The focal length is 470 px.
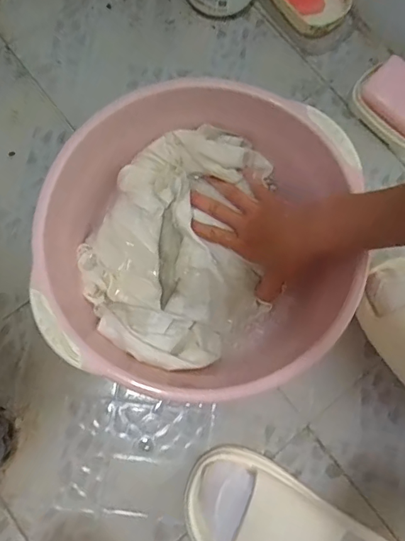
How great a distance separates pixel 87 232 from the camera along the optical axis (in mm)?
508

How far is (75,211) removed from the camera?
489 mm

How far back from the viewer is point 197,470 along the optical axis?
0.49m

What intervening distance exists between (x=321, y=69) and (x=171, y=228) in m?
0.31

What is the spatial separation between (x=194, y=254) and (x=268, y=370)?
139 mm

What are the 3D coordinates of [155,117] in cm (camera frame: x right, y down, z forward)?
(-5.2, -16.8, 50.6)

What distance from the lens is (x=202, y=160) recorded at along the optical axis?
51.5cm

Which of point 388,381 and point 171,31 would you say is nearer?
point 388,381

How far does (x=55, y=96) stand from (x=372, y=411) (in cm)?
54.3

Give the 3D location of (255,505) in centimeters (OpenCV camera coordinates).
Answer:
(5.1, 22.8, 48.3)

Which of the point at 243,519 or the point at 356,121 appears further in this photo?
the point at 356,121

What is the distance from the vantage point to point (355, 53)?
2.096 feet

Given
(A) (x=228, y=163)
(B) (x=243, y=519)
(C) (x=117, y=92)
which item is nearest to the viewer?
(B) (x=243, y=519)

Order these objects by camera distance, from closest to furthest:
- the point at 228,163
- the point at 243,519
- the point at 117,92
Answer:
the point at 243,519, the point at 228,163, the point at 117,92

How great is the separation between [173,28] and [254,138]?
9.08 inches

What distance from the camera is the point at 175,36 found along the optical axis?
0.62 m

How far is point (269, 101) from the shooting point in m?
0.47

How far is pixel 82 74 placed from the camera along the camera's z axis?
1.985ft

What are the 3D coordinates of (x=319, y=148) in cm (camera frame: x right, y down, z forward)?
(12.1, -12.7, 48.5)

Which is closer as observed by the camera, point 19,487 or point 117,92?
point 19,487

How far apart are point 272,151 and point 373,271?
0.580ft

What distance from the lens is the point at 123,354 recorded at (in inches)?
17.91

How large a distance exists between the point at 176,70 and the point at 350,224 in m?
0.34
